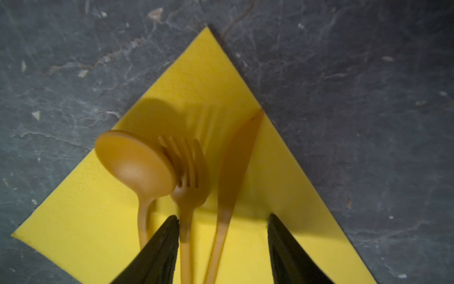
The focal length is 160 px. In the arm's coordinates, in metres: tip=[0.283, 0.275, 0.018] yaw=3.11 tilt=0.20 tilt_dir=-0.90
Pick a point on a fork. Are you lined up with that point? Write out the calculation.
Fork: pixel (189, 194)
Spot straight below the gripper: (221, 222)
Error right in the picture ~ -0.017 m
Error up in the picture ~ 0.022 m
Picture right, in the arm's axes = (cos(yaw), sin(yaw)) = (cos(3.11), sin(3.11)) = (-1.000, 0.032)
Picture up, in the arm's axes = (-sin(yaw), cos(yaw)) = (-0.032, -1.000)
Move = error right * picture right + error up * picture up = -0.017 * (-1.000, 0.032) + 0.022 * (-0.032, -1.000) = (0.016, -0.023) m
New position = tip + move = (0.283, 0.275) + (0.016, -0.023) = (0.299, 0.252) m
Length of the move = sqrt(0.016**2 + (-0.023)**2) = 0.028 m
Lined up (within 0.02 m)? 0.028 >= 0.02, so no
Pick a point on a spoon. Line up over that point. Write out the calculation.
Spoon: pixel (139, 165)
Spot straight below the gripper: (221, 222)
Error right in the picture ~ -0.039 m
Error up in the picture ~ 0.041 m
Picture right, in the arm's axes = (cos(yaw), sin(yaw)) = (cos(3.11), sin(3.11)) = (-1.000, 0.032)
Picture up, in the arm's axes = (-sin(yaw), cos(yaw)) = (-0.032, -1.000)
Move = error right * picture right + error up * picture up = -0.039 * (-1.000, 0.032) + 0.041 * (-0.032, -1.000) = (0.038, -0.042) m
New position = tip + move = (0.283, 0.275) + (0.038, -0.042) = (0.321, 0.233) m
Length of the move = sqrt(0.038**2 + (-0.042)**2) = 0.057 m
Lined up before moving (within 0.02 m)? 0.057 >= 0.02, so no
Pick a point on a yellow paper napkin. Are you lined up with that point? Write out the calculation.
Yellow paper napkin: pixel (199, 102)
Spot straight below the gripper: (221, 222)
Error right in the picture ~ -0.011 m
Error up in the picture ~ 0.068 m
Picture right, in the arm's axes = (cos(yaw), sin(yaw)) = (cos(3.11), sin(3.11)) = (-1.000, 0.032)
Picture up, in the arm's axes = (-sin(yaw), cos(yaw)) = (-0.032, -1.000)
Move = error right * picture right + error up * picture up = -0.011 * (-1.000, 0.032) + 0.068 * (-0.032, -1.000) = (0.009, -0.068) m
New position = tip + move = (0.283, 0.275) + (0.009, -0.068) = (0.292, 0.207) m
Length of the move = sqrt(0.009**2 + (-0.068)**2) = 0.069 m
Lined up (within 0.02 m)? 0.069 >= 0.02, so no
